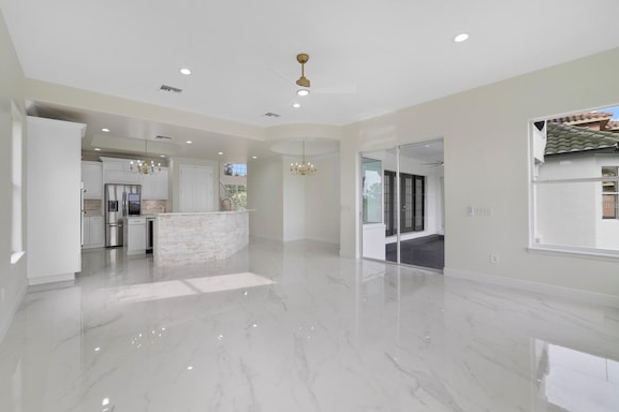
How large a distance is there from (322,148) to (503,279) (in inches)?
209

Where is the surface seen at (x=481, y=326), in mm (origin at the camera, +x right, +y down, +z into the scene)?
(1757, 1242, 3007)

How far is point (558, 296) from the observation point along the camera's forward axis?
3921mm

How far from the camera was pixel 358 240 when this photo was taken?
6524 millimetres

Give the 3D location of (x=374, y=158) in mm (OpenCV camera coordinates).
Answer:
(1457, -1074, 6465)

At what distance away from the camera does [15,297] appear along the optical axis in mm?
3191

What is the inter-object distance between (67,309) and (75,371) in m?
1.67

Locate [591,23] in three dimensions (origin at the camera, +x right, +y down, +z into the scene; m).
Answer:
(2.91, -1.89, 3.05)

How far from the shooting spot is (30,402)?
174cm

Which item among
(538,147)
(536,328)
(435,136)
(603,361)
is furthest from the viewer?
(435,136)

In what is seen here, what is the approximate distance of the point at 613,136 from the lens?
375cm

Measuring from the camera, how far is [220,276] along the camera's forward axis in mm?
4947

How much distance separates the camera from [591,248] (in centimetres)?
384

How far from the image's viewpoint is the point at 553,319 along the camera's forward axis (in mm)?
3212

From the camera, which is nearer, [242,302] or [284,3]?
[284,3]

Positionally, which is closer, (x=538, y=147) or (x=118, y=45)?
(x=118, y=45)

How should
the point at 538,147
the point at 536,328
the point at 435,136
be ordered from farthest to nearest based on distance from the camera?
the point at 435,136
the point at 538,147
the point at 536,328

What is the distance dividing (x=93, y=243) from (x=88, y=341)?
6581 mm

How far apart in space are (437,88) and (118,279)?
6081 millimetres

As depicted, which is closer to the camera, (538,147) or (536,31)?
(536,31)

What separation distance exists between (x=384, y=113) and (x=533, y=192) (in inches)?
113

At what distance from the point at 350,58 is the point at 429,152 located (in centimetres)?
298

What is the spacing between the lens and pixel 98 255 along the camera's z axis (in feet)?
22.0
